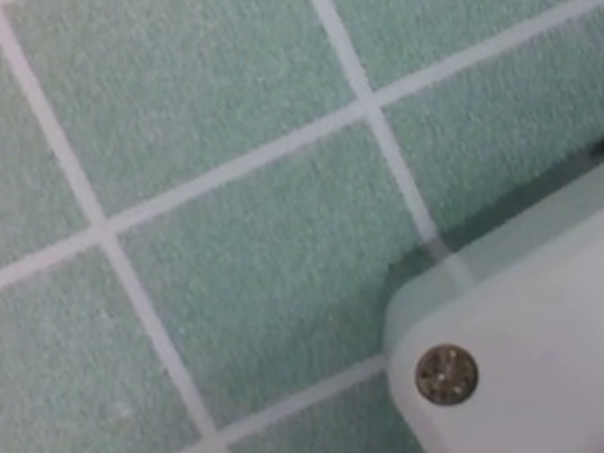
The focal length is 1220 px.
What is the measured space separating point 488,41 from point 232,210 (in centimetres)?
4.9

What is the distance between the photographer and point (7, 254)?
202mm

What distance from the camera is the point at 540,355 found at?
0.133 meters

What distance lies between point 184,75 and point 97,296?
0.039 metres

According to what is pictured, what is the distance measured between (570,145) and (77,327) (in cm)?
8.6

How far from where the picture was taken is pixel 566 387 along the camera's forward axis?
0.133 metres

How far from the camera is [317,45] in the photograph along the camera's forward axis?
197mm

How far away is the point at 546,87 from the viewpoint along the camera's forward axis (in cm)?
19.5

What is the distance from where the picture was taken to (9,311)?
0.203 meters

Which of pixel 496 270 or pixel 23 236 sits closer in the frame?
pixel 496 270

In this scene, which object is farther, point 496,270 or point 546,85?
point 546,85

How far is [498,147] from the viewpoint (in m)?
0.196

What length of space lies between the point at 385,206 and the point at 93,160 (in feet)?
0.156

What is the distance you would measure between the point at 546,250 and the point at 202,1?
8.6 centimetres

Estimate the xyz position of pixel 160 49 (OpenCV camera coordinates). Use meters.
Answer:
(-0.022, -0.028, 0.198)

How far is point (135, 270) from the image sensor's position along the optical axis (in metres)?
0.202

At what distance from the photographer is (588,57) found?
0.194 metres

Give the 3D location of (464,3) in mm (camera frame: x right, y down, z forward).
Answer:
(26, -36, 194)

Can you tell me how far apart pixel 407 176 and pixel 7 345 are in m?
0.071

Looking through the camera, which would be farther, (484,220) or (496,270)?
(484,220)

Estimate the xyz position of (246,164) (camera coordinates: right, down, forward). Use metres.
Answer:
(-0.009, -0.010, 0.199)
